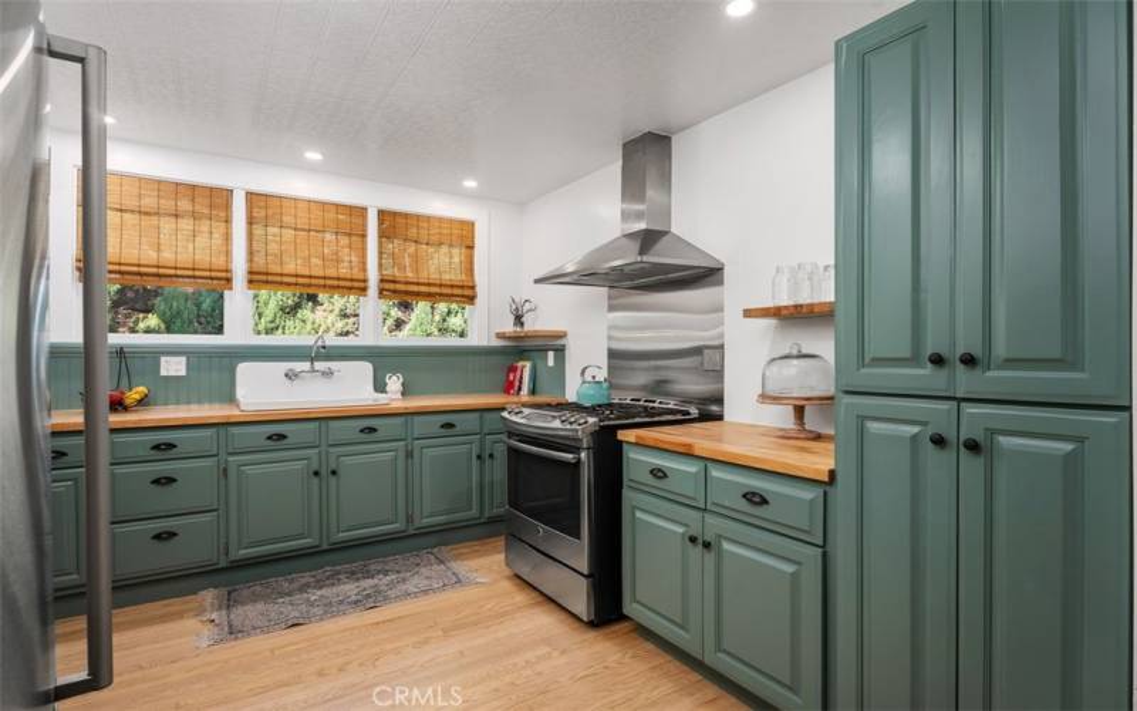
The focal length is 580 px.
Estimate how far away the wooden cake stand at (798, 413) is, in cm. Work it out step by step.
Edges: (756, 398), (833, 401)
Real size: about 31.4 cm
Size in the image = sqrt((833 - 756)^2 + (401 - 398)^2) = 77 px
Depth = focal length * real size / size in the image = 580 * 31.4 / 77 = 236.5 cm
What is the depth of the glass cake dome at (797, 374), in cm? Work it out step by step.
Edges: (761, 370), (834, 370)
Real size: about 29.7 cm
Size in the image = 834 - 761 = 73 px
Depth = focal length * real size / size in the image = 580 * 29.7 / 73 = 236.0 cm
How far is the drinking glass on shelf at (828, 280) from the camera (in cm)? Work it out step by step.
Edges: (828, 263), (828, 301)
Real size: about 16.4 cm
Size in the image = 301 - 263 = 38 px
Depth = focal length * real size / size in the image = 580 * 16.4 / 38 = 250.3 cm
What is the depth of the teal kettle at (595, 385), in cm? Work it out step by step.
Edges: (593, 364), (593, 406)
Real size: about 24.4 cm
Size in the image = 406 - 364 = 42 px
Depth = focal length * real size / size in the image = 580 * 24.4 / 42 = 337.0 cm
